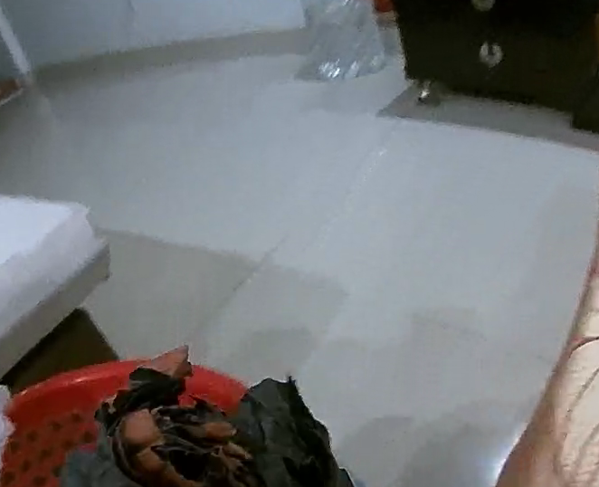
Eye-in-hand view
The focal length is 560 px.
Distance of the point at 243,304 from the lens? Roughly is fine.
That's 0.98 metres.
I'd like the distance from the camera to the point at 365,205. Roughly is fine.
Estimated at 1.15 metres.
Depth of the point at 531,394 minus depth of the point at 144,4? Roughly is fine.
My estimate is -1.69 metres.
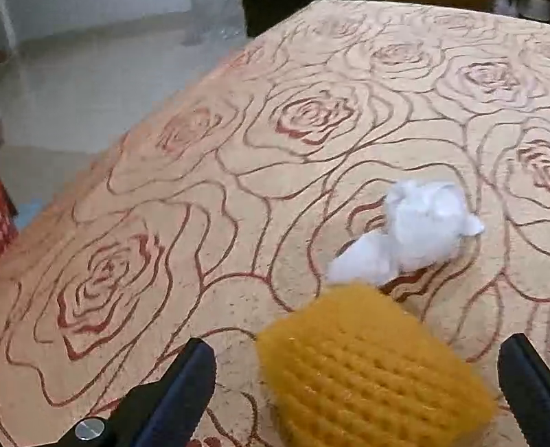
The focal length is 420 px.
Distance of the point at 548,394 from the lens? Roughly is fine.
That's 0.07 metres.
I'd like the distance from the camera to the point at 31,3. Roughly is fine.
Estimated at 2.57 metres.
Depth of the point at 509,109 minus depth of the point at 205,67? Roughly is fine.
My estimate is -1.28 metres.
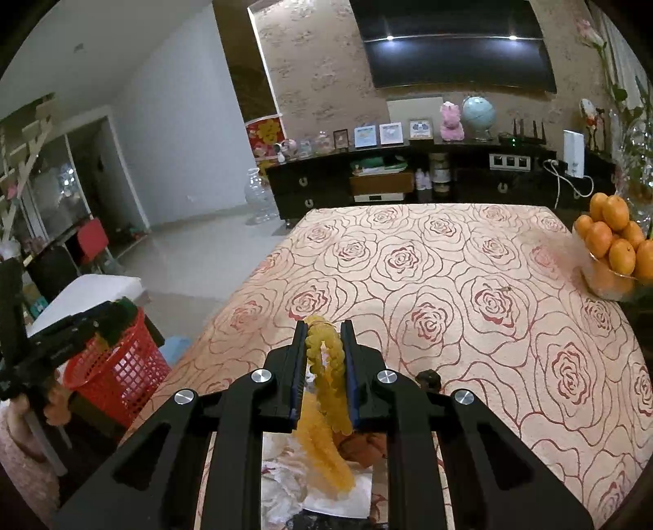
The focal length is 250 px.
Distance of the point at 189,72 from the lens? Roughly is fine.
That's 1.56 metres.
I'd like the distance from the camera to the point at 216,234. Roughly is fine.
Estimated at 2.03 metres.
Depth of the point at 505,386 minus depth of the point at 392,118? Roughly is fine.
My estimate is -1.20 metres.
